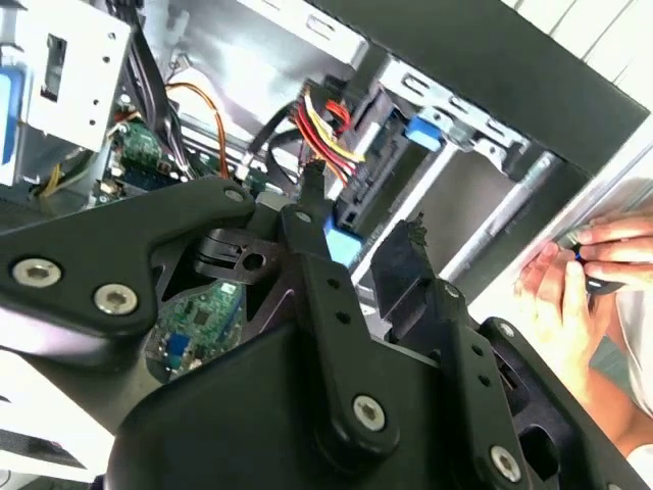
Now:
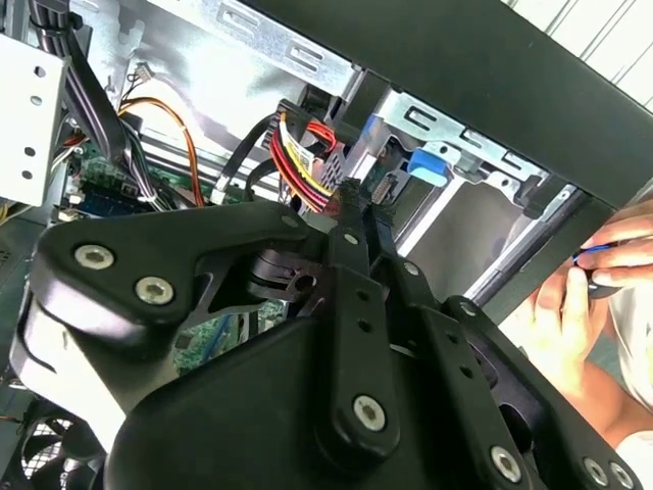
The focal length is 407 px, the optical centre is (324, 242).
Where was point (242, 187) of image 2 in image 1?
[263, 169]
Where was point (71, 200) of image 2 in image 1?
[113, 172]
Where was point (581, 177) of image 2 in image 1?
[557, 143]
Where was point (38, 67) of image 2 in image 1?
[110, 33]
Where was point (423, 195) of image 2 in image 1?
[421, 159]
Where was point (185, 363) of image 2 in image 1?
[201, 341]
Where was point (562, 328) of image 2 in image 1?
[563, 321]
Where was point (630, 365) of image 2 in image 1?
[640, 379]
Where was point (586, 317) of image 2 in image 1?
[585, 311]
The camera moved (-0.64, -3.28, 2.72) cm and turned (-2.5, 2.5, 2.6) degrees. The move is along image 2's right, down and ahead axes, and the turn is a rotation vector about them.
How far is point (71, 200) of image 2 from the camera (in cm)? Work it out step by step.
Match in image 1: (113, 172)
Lens distortion: small
Without the rotation = (113, 172) rotated by (2.5, -2.5, -2.6) degrees = (85, 162)
Disparity in y = 162 - 200 = -38 px
Pixels from centre = 162 - 242 = -80 px
Depth = (focal length · move down - pixels from centre · move ahead) / disparity = (407 · (-3.28) - (-80) · 2.72) / (-38) = (-1334.96 - (-217.6)) / (-38) = -1117.36 / (-38) = 29.4 cm
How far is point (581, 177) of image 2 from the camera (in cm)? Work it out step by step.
Match in image 1: (557, 143)
Lens distortion: small
Without the rotation = (557, 143) rotated by (2.5, -2.5, -2.6) degrees = (532, 117)
Disparity in y = 117 - 177 = -60 px
Pixels from centre = 117 - 242 = -125 px
Depth = (focal length · move down - pixels from centre · move ahead) / disparity = (407 · (-3.28) - (-125) · 2.72) / (-60) = (-1334.96 - (-340)) / (-60) = -994.96 / (-60) = 16.6 cm
